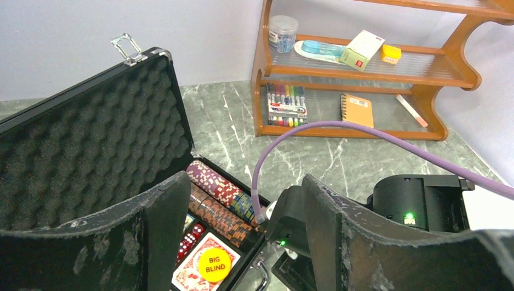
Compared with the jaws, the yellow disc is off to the left.
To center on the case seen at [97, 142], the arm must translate left.
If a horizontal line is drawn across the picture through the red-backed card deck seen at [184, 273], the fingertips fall above it.
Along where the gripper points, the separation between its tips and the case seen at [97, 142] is 13.9 cm.
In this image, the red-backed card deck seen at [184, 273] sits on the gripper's left.
